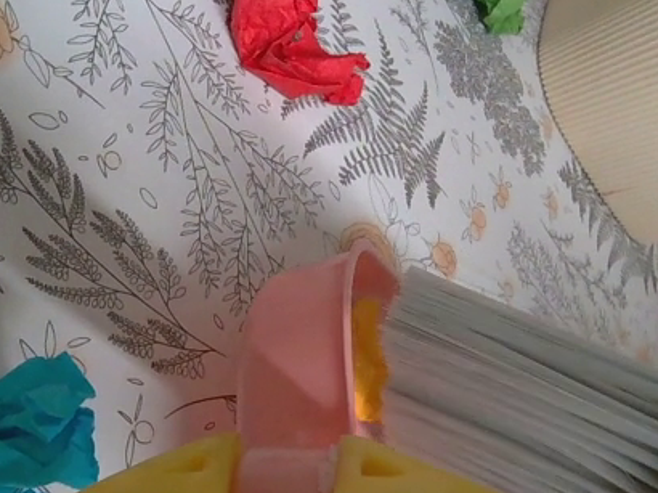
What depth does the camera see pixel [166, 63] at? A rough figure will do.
Approx. 22 cm.
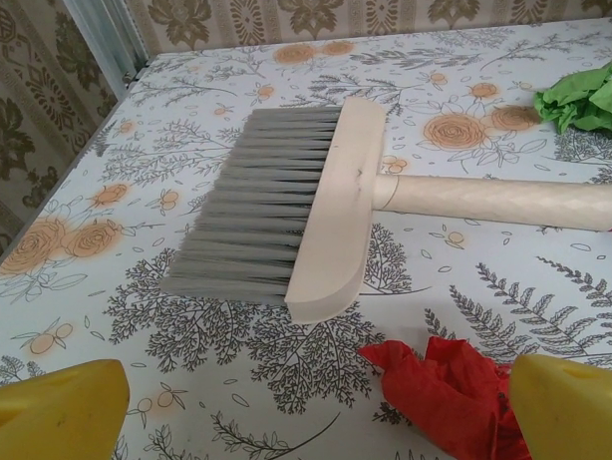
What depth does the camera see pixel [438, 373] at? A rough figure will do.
Approx. 14 cm.
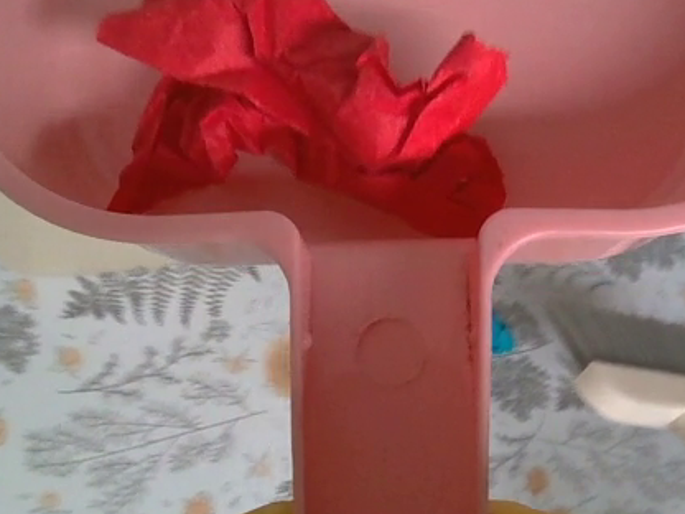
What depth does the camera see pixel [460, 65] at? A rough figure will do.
Approx. 11 cm.
